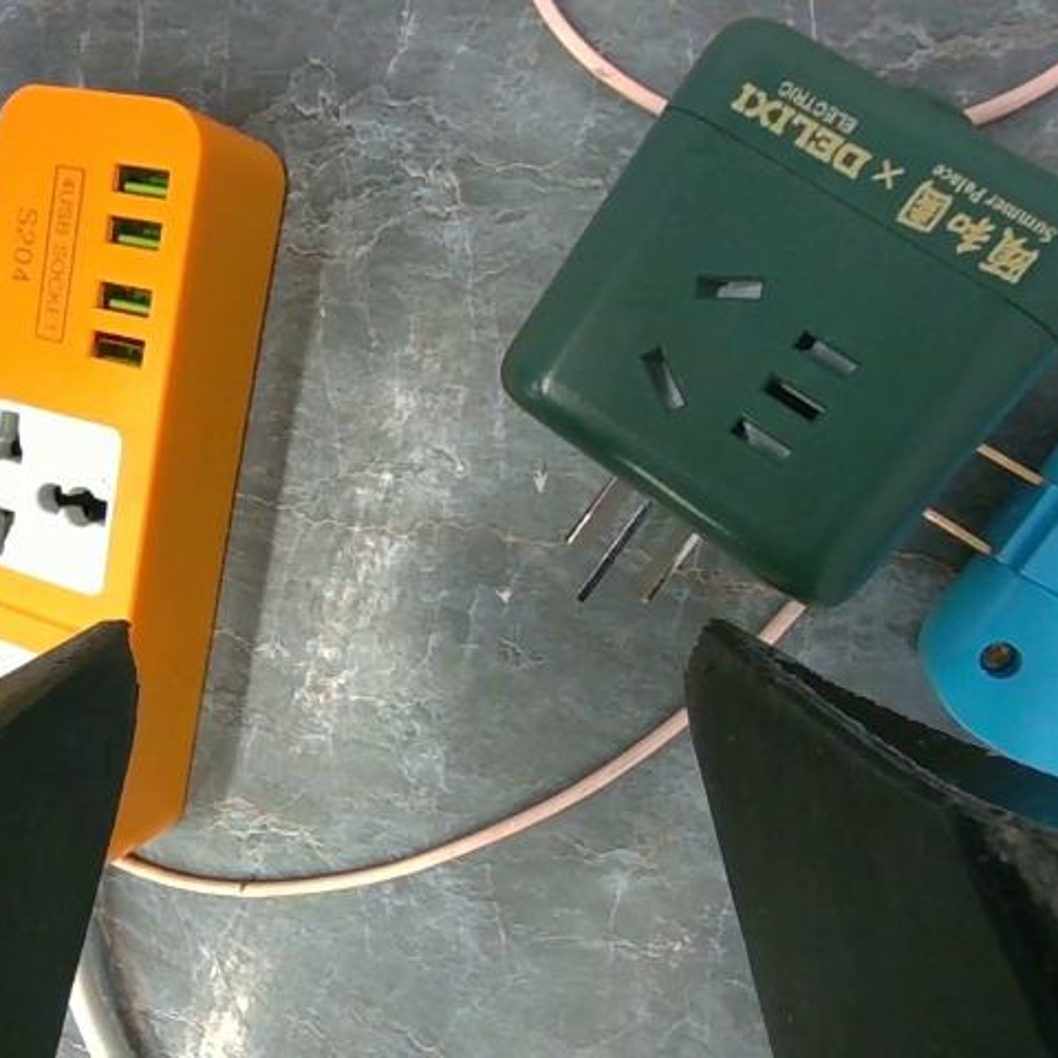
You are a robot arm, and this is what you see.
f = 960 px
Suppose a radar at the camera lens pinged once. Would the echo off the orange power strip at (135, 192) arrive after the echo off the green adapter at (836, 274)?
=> yes
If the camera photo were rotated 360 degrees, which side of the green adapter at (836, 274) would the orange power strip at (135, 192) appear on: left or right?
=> left
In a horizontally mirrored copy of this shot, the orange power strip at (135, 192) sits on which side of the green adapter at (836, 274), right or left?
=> right
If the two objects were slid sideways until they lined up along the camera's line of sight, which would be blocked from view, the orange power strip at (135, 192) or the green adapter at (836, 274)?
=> the orange power strip
